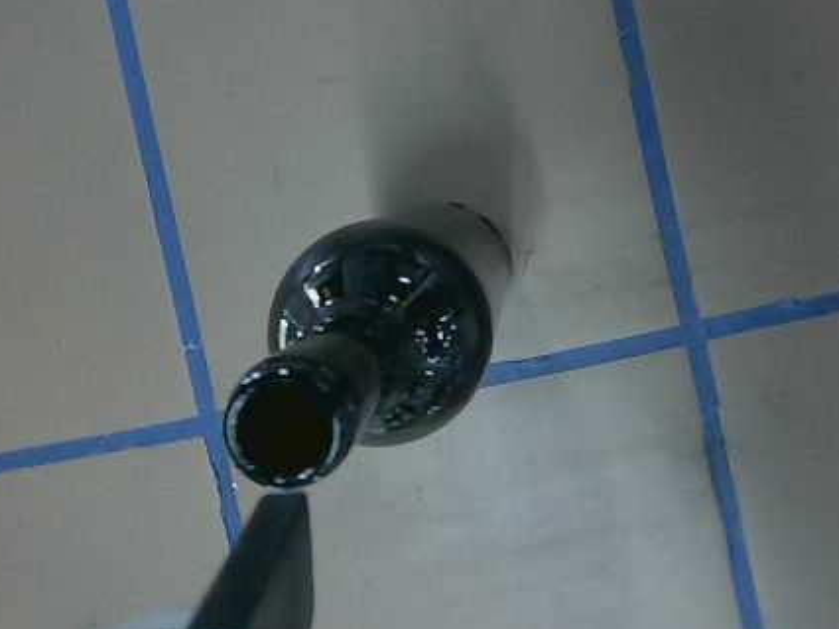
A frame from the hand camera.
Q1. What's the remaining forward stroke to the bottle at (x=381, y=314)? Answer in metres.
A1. 0.106 m

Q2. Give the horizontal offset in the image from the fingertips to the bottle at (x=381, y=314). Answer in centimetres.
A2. 5.0 cm to the left

